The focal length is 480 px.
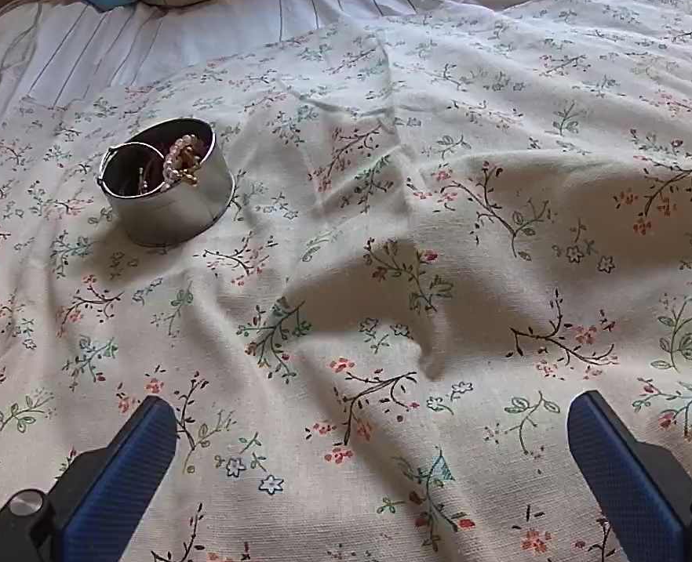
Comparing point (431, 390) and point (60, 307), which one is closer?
point (431, 390)

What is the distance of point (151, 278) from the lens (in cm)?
30.5

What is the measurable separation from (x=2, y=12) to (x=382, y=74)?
0.877 meters

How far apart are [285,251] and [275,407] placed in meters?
0.108

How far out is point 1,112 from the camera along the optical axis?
57.0cm

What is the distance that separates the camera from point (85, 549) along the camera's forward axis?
6.5 centimetres

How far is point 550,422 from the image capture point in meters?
0.172

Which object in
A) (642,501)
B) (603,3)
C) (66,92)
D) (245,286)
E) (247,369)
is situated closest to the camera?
(642,501)

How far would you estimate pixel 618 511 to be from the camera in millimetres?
78

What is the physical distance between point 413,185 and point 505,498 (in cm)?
17.2

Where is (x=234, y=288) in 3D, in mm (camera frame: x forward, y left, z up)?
(281, 66, -5)

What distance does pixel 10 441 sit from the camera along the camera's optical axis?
218 mm

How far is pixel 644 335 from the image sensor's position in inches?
7.89

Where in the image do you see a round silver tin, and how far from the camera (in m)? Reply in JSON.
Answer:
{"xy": [167, 194], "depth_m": 0.315}

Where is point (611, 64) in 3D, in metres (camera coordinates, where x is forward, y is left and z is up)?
(0.334, -0.223, 0.183)

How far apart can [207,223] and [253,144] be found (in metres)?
0.083

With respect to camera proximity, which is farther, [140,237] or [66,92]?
[66,92]

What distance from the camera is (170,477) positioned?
197 mm
